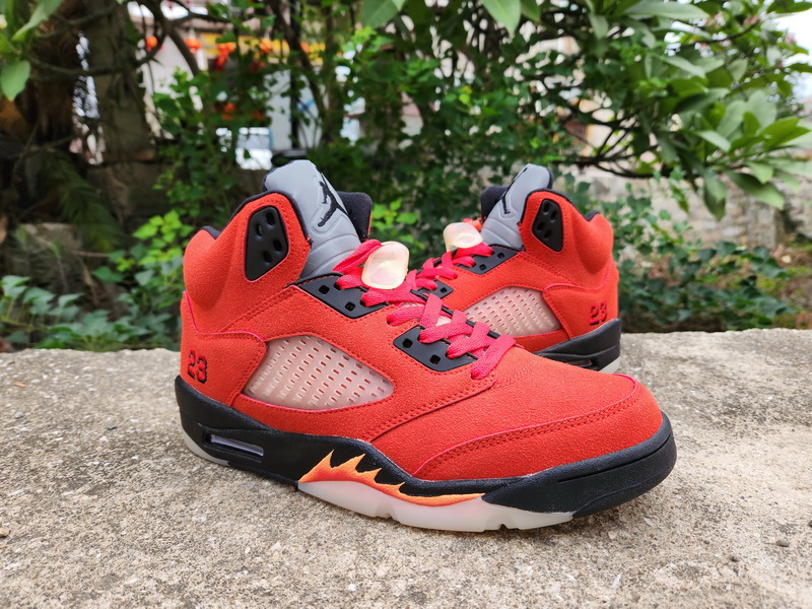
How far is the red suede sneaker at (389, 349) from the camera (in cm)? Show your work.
Edges: (198, 231), (604, 510)
Actual size across the view ~ 28.1 cm
Size in the image = sqrt((604 - 198)**2 + (510 - 231)**2) = 493 px
Focal length ~ 540 px
Depth = focal length * actual size / size in the image = 540 * 28.1 / 493 = 30.8 cm
